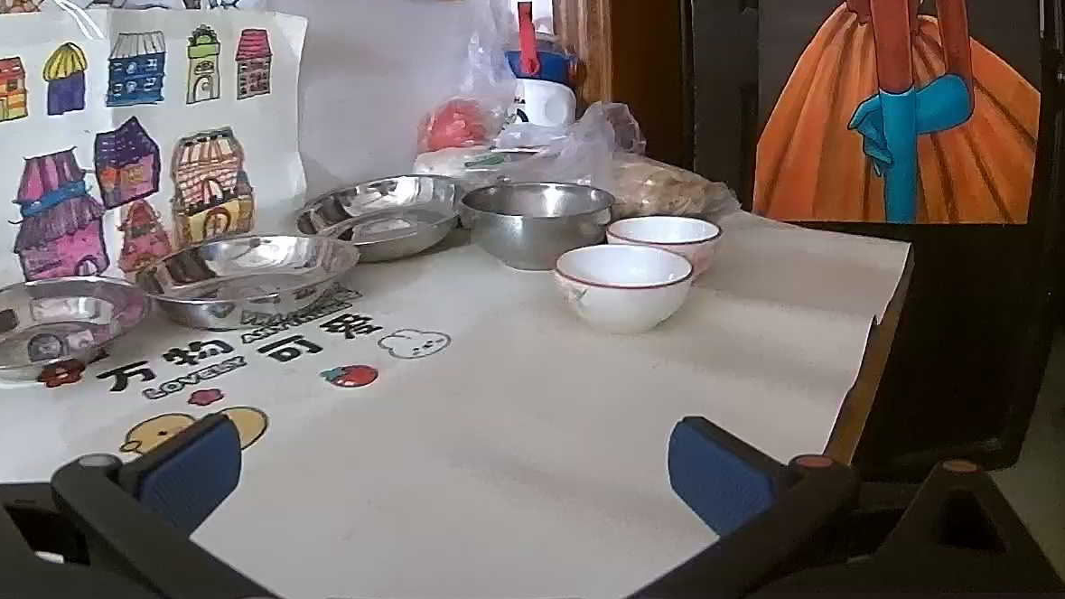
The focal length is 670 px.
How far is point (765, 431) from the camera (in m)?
0.280
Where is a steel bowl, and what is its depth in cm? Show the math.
Location: (528, 224)
Endpoints: (466, 226), (606, 226)
Apparent span = 606 - 466 = 140 px
Actual span ≈ 10.9 cm
Distance = focal length · actual span / apparent span = 670 · 10.9 / 140 = 52.2 cm
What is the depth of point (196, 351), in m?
0.398
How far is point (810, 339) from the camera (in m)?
0.365
